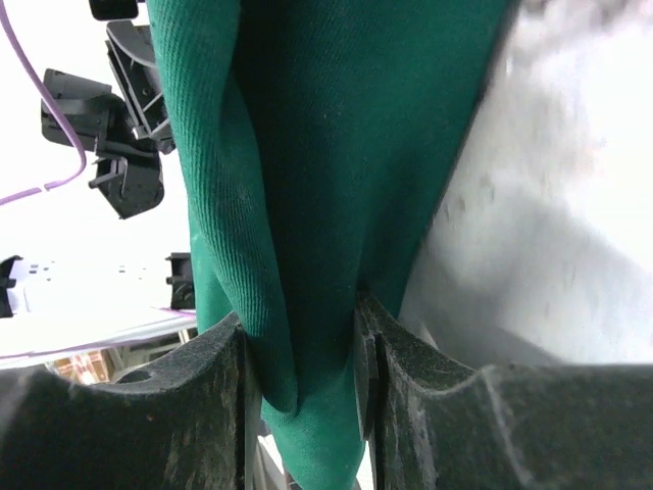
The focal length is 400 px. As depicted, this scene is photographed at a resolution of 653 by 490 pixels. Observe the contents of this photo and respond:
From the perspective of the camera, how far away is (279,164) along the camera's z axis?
0.100m

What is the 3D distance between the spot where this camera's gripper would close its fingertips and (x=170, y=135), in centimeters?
27.5

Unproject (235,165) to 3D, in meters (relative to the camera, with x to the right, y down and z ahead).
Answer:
(-0.021, -0.018, 0.089)

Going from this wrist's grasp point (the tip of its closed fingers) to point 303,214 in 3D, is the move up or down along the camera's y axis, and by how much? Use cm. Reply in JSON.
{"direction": "up", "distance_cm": 2.7}

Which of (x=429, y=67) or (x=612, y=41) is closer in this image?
(x=612, y=41)

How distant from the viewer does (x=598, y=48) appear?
2.59 inches

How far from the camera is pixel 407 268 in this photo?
145 mm

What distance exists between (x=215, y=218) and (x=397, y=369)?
5.1 centimetres

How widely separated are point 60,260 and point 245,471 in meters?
0.565

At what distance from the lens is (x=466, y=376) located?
7.0 cm

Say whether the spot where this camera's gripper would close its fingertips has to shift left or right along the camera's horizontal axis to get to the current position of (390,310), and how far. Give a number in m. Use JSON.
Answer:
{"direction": "right", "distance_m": 0.031}

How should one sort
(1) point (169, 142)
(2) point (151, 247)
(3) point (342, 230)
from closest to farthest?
1. (3) point (342, 230)
2. (1) point (169, 142)
3. (2) point (151, 247)

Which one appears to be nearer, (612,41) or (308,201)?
(612,41)

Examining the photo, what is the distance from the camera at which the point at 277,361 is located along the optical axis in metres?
0.113

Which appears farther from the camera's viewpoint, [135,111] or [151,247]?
[151,247]

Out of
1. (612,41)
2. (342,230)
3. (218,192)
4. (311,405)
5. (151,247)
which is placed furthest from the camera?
(151,247)

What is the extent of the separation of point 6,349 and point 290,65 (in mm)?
964

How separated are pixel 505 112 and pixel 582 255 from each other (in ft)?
0.113

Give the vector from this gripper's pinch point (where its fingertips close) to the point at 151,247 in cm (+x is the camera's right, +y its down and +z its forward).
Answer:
(-37.7, -1.7, 71.9)

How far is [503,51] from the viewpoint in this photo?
84mm

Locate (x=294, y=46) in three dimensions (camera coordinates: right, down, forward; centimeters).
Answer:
(-0.7, -4.3, 8.5)

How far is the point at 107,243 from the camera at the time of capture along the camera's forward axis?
0.830 metres

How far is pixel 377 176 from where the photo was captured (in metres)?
0.110

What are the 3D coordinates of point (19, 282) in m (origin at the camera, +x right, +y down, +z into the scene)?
(-0.388, 0.044, 0.498)

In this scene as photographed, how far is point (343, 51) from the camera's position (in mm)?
86

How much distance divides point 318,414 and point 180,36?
0.119 meters

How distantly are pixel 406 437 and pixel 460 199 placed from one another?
7.3 centimetres
